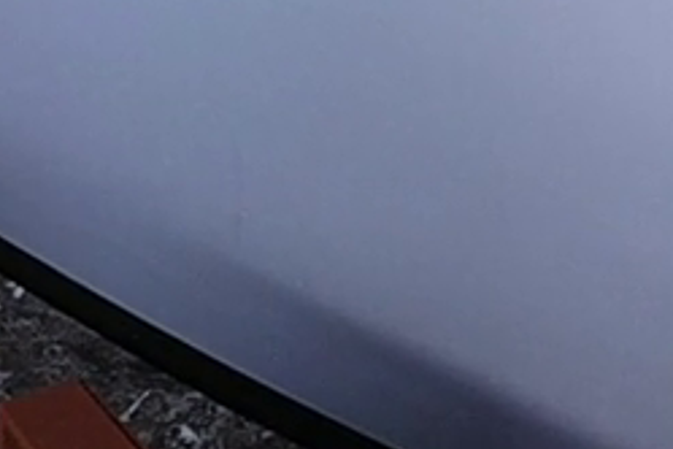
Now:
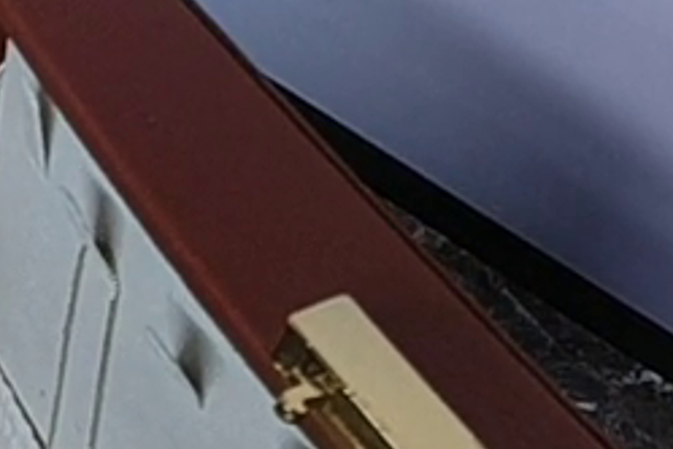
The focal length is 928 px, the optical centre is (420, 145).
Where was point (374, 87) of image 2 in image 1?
[334, 385]
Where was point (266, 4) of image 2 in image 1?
[240, 327]
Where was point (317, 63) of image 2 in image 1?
[288, 369]
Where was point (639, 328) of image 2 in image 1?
out of view
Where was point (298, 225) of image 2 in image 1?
out of view
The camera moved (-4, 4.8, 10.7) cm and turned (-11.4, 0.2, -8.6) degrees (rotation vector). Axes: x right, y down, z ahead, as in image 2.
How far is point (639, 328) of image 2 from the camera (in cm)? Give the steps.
Match in image 1: out of view, so can't triangulate
Estimated depth: about 38.9 cm
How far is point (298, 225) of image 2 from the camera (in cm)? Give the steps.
Match in image 1: out of view, so can't triangulate
Estimated depth: about 10.6 cm
